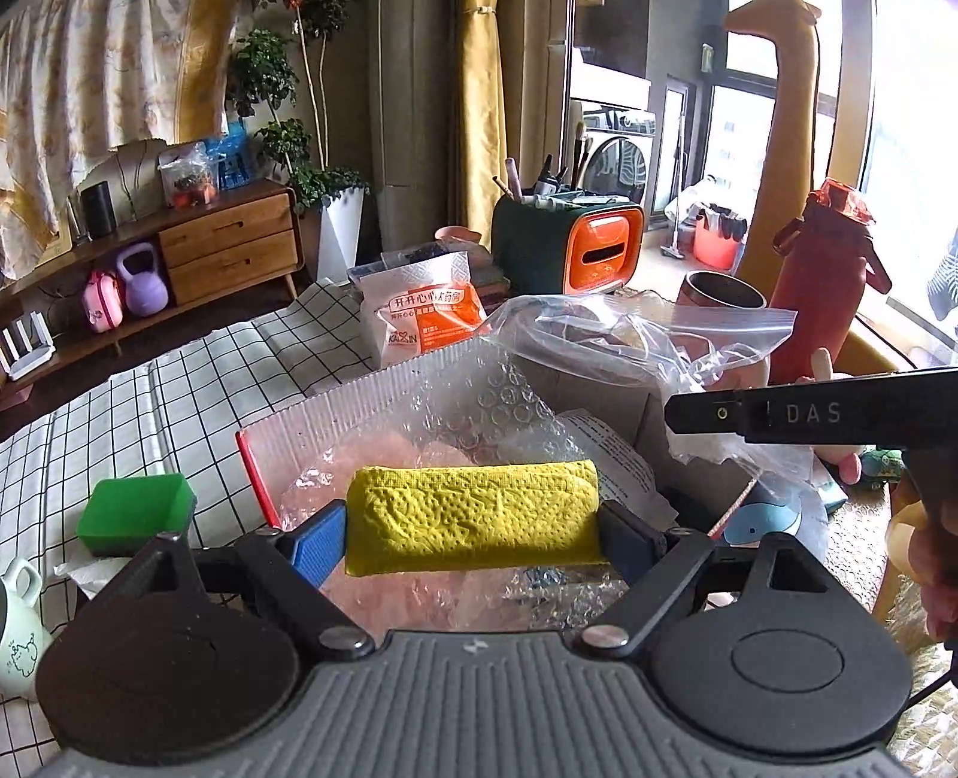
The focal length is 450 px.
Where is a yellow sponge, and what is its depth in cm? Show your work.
Location: (517, 514)
Edges: (346, 522), (597, 509)
Apparent span = sqrt((597 - 346)^2 + (522 - 509)^2) = 251 px
Actual span: about 7.9 cm
Depth = focal length * actual span / apparent span = 450 * 7.9 / 251 = 14.2 cm
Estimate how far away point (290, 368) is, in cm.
48.5
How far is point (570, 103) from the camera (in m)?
1.487
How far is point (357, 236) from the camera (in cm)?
174.0
